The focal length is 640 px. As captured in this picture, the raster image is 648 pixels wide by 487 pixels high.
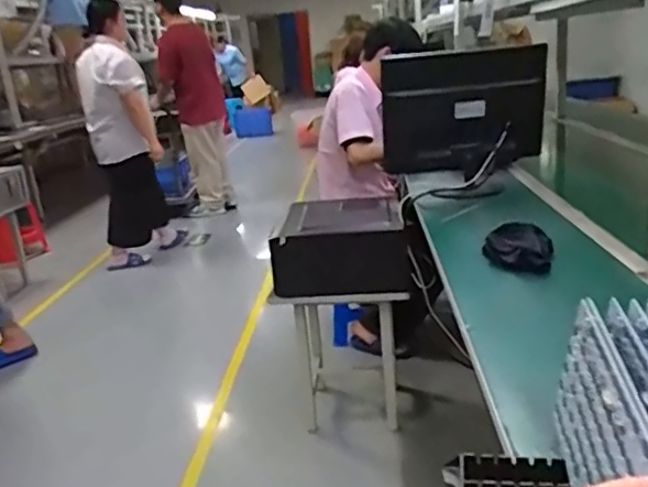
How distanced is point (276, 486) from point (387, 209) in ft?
2.90

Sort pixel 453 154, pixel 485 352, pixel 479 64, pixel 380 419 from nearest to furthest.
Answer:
pixel 485 352 < pixel 479 64 < pixel 453 154 < pixel 380 419

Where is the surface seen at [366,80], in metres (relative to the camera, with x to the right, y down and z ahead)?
(0.155, -0.582, 2.283)

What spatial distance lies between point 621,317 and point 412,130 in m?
1.20

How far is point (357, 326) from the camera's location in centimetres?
260.4

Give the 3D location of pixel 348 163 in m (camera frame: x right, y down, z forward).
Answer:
(0.093, -0.304, 2.430)

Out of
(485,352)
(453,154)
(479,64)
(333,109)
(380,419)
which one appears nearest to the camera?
(485,352)

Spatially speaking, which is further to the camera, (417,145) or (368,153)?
(368,153)

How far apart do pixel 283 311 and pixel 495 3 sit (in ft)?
3.89

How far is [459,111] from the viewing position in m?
1.65

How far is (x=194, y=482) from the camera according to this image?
1763 mm

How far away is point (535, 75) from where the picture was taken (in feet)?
5.42

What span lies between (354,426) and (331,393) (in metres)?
0.27

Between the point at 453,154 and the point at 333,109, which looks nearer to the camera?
the point at 453,154

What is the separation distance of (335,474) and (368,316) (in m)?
0.84

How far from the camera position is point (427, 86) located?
1.58m

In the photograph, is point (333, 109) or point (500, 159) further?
point (333, 109)

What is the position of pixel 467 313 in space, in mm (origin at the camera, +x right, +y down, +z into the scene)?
(210, 103, 929)

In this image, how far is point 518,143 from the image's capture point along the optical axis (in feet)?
5.76

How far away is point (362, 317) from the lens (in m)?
2.58

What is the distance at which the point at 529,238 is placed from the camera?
110.6 centimetres

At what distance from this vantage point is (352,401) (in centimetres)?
209.9

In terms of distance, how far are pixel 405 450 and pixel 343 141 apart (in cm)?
110.4
